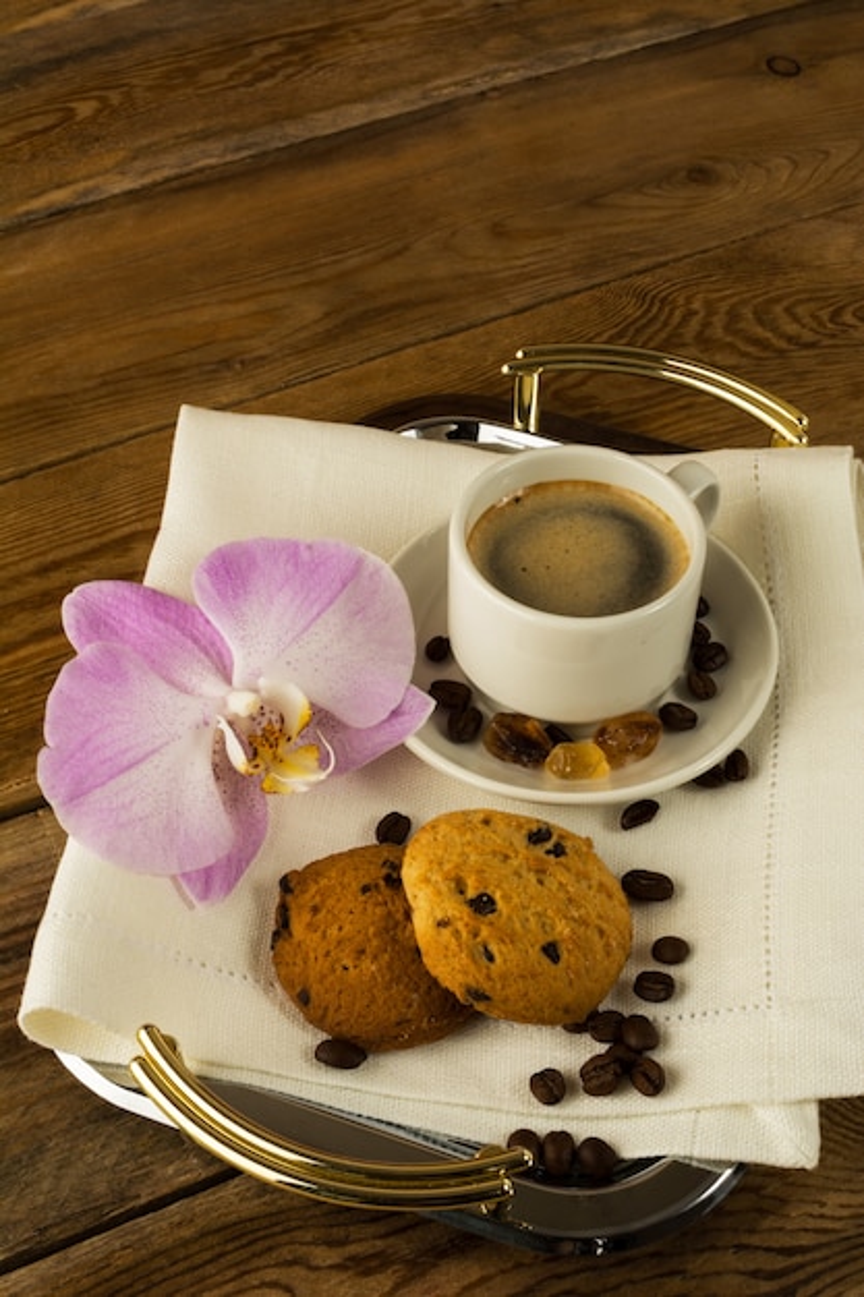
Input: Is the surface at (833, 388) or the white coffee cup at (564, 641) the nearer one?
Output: white coffee cup at (564, 641)
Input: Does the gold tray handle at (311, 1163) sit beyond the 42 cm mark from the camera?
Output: yep
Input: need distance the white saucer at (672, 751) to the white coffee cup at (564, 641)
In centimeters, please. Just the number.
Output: 5.6
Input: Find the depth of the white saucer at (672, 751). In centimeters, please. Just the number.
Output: 77.9
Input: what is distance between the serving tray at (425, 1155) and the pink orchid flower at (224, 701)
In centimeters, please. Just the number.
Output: 15.7
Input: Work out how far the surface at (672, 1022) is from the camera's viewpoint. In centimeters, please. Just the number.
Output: 73.0
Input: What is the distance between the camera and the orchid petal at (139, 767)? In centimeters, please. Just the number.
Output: 75.1
